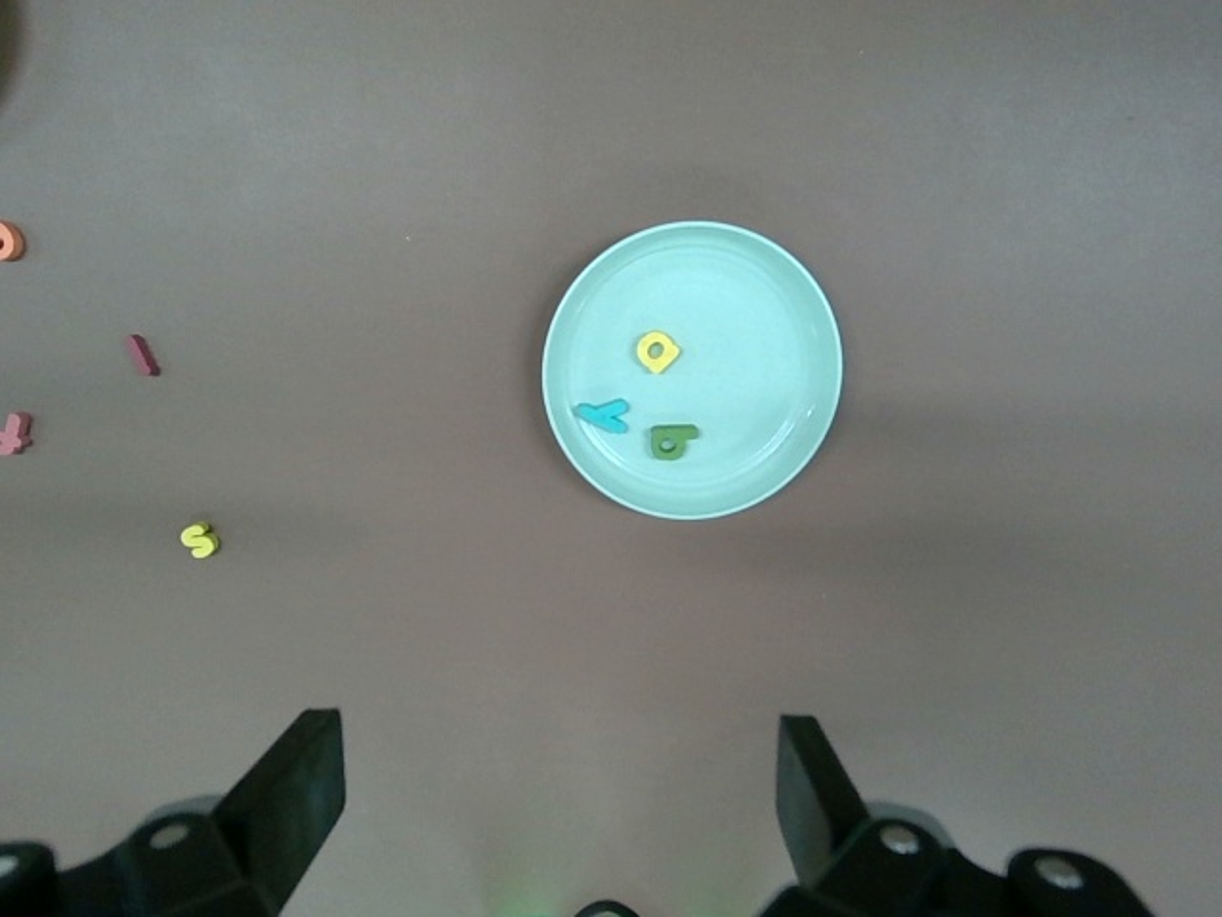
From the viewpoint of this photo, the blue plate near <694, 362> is 50.5cm away.
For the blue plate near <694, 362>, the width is 19.6cm.
